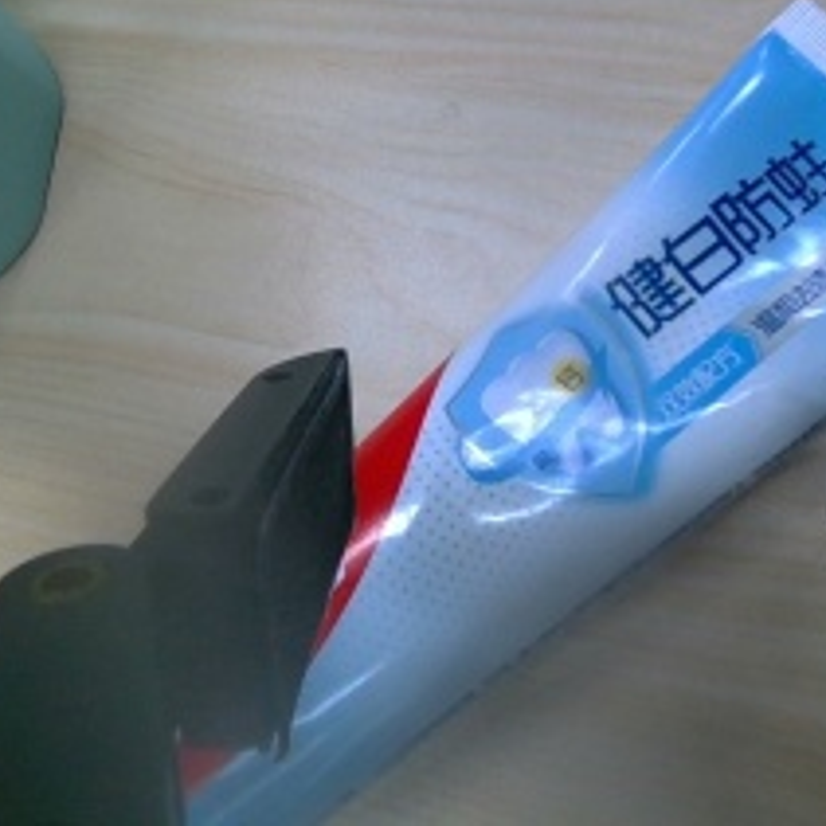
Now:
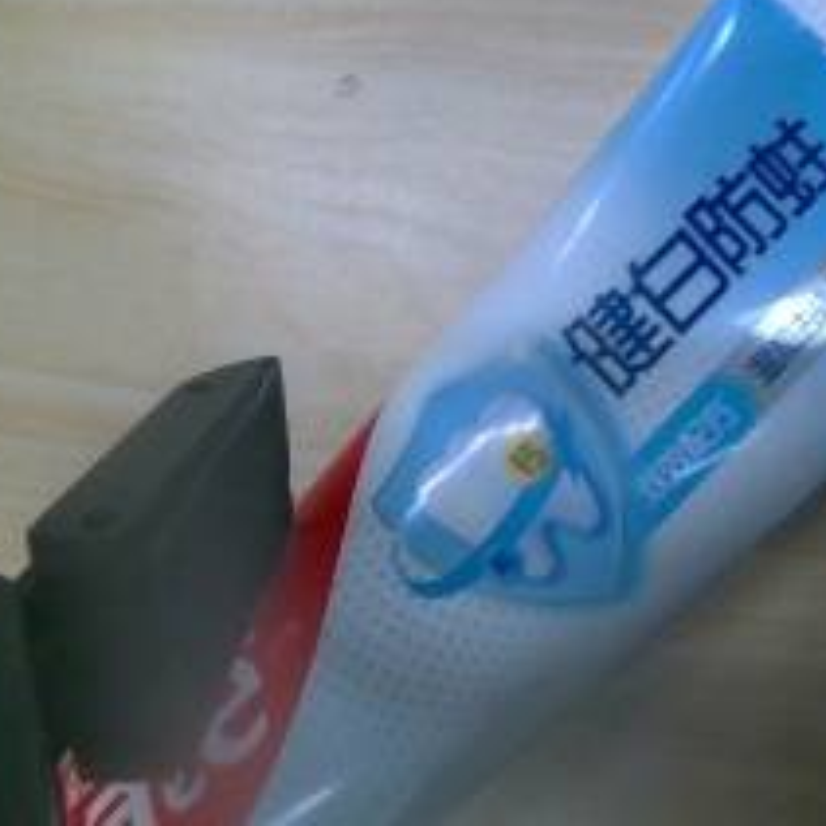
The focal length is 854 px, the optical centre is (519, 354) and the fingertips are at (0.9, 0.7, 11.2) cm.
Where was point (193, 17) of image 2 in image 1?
[334, 55]
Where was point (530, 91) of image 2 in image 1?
[596, 119]
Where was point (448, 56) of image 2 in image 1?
[532, 91]
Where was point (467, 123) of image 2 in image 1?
[544, 142]
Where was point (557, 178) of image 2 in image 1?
[613, 186]
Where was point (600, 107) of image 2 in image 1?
[652, 134]
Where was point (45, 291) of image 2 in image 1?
[193, 264]
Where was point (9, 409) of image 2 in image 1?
[153, 357]
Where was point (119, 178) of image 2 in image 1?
[261, 176]
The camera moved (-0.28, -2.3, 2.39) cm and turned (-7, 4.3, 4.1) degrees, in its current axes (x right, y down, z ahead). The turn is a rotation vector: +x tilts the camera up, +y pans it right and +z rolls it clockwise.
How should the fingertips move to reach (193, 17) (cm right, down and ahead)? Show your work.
Same point in image 1: (334, 55)
Lens distortion: small
Corrected for the turn = (334, 55) rotated by (7, -4.3, -4.1) degrees = (227, -58)
Shift in y = -58 - 17 = -75 px
Pixels from centre = -58 - 354 = -412 px
Depth = (focal length × move down - pixels from centre × move ahead) / shift = (854 × (-2.3) - (-412) × 2.39) / (-75) = (-1964.2 - (-984.68)) / (-75) = -979.52 / (-75) = 13.1 cm
Right of the camera = (x - centre x) × depth / focal length = (193 - 519) × 13.1 / 854 = -5.0 cm
Down from the camera = (y - centre y) × depth / focal length = (17 - 354) × 13.1 / 854 = -5.2 cm
Offset = (right, down, depth) - fingertips = (-5.0, -5.2, 13.1) - (0.9, 0.7, 11.2) = (-5.9, -5.9, 1.9) cm
Between the fingers? no
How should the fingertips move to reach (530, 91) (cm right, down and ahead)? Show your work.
Same point in image 1: (596, 119)
Lens distortion: small
Corrected for the turn = (596, 119) rotated by (7, -4.3, -4.1) degrees = (512, 0)
Shift in y = 0 - 91 = -91 px
Pixels from centre = 0 - 354 = -354 px
Depth = (focal length × move down - pixels from centre × move ahead) / shift = (854 × (-2.3) - (-354) × 2.39) / (-91) = (-1964.2 - (-846.06)) / (-91) = -1118.14 / (-91) = 12.3 cm
Right of the camera = (x - centre x) × depth / focal length = (530 - 519) × 12.3 / 854 = 0.2 cm
Down from the camera = (y - centre y) × depth / focal length = (91 - 354) × 12.3 / 854 = -3.8 cm
Offset = (right, down, depth) - fingertips = (0.2, -3.8, 12.3) - (0.9, 0.7, 11.2) = (-0.7, -4.5, 1.1) cm
Between the fingers? no
